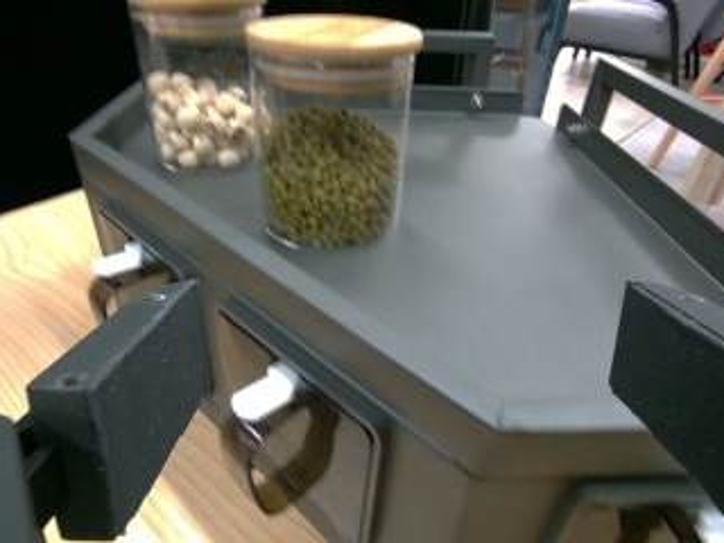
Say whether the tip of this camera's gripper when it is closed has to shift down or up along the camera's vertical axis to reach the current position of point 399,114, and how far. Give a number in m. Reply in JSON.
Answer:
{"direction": "up", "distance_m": 0.070}

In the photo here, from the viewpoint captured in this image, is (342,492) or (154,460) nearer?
(154,460)

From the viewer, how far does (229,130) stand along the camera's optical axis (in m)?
0.260

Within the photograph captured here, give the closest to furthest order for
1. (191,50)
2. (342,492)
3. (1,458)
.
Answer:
(1,458) < (342,492) < (191,50)

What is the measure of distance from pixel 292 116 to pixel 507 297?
107 millimetres

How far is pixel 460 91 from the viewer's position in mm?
359

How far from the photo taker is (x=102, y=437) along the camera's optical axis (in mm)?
63

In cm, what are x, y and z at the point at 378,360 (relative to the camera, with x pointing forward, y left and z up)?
(13.2, -0.5, -2.4)

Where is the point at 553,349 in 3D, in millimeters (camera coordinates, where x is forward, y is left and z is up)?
(166, -65, -27)

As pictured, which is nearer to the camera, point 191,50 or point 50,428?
point 50,428

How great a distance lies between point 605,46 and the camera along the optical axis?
2.769m

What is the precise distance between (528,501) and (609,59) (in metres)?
0.274

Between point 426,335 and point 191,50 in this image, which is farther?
point 191,50

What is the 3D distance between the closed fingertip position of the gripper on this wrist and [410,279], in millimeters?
83

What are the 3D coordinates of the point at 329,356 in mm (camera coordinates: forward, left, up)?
(150, 10, -26)

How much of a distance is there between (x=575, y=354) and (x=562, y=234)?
8.0 cm

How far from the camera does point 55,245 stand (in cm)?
40.8

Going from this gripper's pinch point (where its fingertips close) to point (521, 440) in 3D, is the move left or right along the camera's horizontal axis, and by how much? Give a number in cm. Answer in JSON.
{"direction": "right", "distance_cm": 2.7}

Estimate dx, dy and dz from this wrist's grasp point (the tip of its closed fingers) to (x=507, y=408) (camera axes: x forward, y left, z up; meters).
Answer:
(0.002, -0.024, -0.025)

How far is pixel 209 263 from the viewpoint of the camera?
188 millimetres

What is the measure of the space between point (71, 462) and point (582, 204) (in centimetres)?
24.9

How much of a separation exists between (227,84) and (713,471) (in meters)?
0.248

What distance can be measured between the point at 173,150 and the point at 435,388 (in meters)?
0.211

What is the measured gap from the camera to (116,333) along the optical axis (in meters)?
0.075

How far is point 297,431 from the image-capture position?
0.161 meters

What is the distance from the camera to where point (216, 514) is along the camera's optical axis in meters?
0.227

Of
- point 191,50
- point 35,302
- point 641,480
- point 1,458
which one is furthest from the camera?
point 35,302
